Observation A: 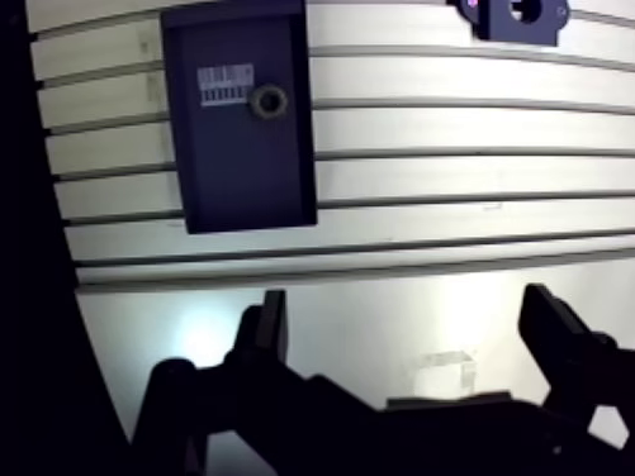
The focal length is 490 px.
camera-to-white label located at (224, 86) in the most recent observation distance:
42.2 cm.
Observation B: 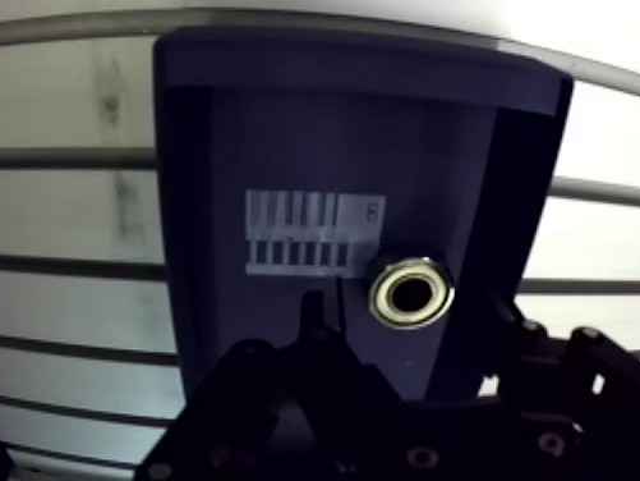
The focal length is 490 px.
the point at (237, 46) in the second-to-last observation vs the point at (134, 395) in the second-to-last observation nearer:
The point at (237, 46) in the second-to-last observation.
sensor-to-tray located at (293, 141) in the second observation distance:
16.4 cm.
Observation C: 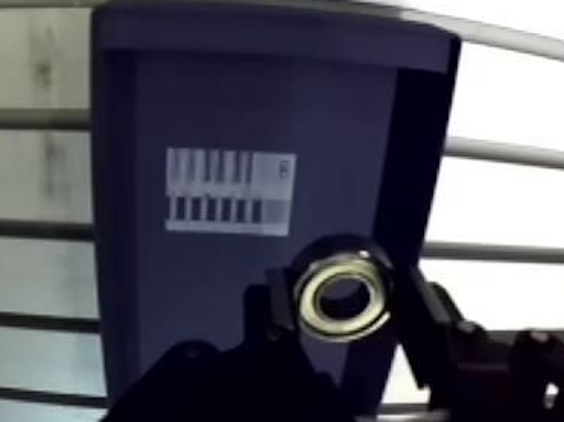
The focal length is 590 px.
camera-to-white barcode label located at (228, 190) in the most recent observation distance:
23.1 cm.
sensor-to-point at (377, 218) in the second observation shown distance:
18.1 cm.
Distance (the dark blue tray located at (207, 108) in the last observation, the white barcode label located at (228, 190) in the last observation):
3.5 cm.
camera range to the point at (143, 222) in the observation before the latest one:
18.3 cm.
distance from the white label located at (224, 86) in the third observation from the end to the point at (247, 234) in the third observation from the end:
15.2 cm.
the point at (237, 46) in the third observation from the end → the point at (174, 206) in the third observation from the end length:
17.1 cm.
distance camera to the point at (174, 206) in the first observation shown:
47.4 cm.
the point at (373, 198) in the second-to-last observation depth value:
17.6 cm.
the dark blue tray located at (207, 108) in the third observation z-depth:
21.6 cm.
